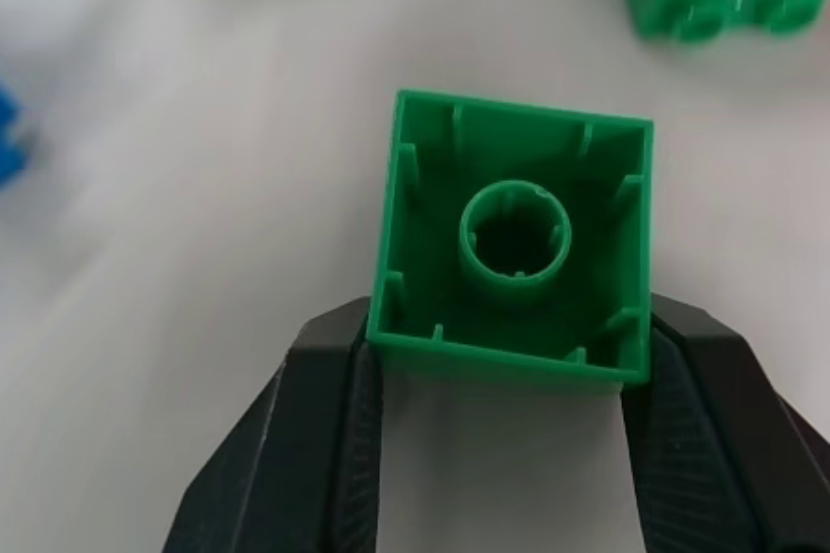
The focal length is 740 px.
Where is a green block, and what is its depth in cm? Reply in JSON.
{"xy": [516, 216], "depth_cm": 9.3}
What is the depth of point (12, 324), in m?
0.103
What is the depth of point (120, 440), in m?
0.098
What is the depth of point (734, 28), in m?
0.119
